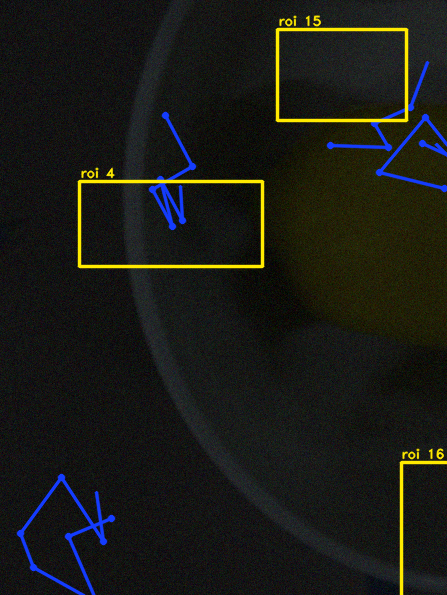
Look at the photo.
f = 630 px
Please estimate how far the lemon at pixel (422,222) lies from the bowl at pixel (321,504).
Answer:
~0.061 m
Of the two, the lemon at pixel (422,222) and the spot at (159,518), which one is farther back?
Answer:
The farther one is the spot at (159,518).
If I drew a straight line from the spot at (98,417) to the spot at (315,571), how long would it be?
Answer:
Estimated: 0.081 m.
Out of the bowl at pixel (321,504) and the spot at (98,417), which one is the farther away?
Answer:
The spot at (98,417) is further.
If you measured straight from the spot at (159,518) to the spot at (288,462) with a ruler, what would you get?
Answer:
Somewhere around 0.066 m.
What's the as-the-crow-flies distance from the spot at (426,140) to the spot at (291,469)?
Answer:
Estimated: 0.076 m.
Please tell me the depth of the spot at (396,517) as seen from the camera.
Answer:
Somewhere near 0.139 m.
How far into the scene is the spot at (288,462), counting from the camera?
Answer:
0.137 m from the camera.
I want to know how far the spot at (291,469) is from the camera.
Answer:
0.135 m or so.
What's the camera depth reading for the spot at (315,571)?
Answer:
0.196 m.
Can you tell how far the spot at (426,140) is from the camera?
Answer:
Around 0.132 m.
